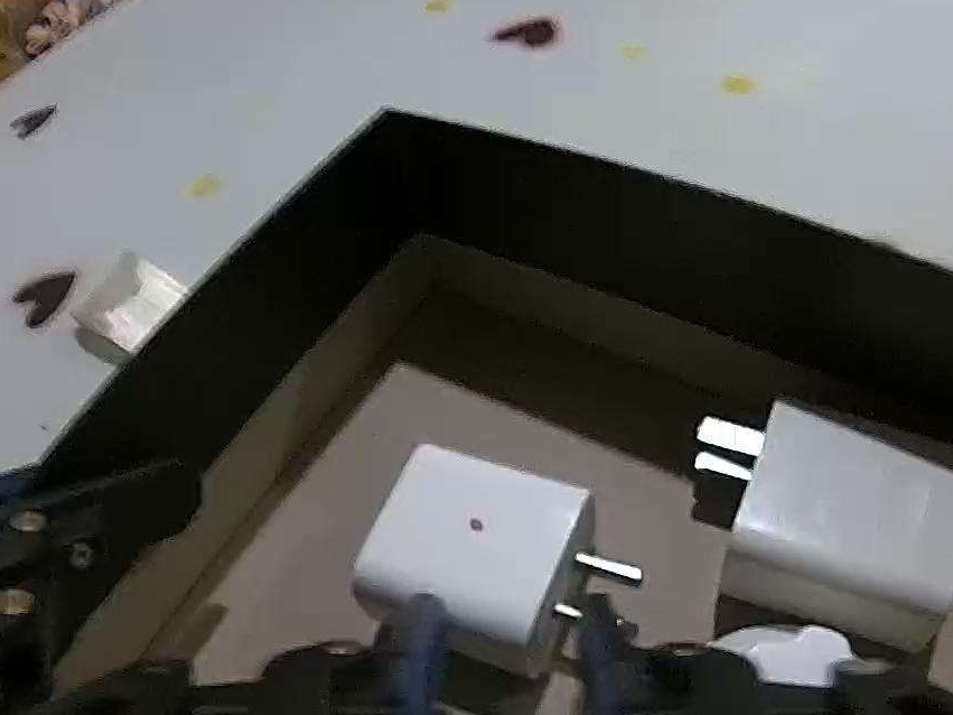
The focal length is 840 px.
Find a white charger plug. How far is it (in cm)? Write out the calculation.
Position in the image: (483, 536)
Endpoints: (463, 653), (538, 475)
Size in the image = √((538 - 463)² + (653 - 475)²) = 193 px
Actual size ≈ 4.2 cm
Distance from the camera = focal length · actual size / size in the image = 840 · 4.2 / 193 = 18.3 cm
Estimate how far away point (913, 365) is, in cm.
17.6
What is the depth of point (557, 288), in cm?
22.9
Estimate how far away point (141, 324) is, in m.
0.266
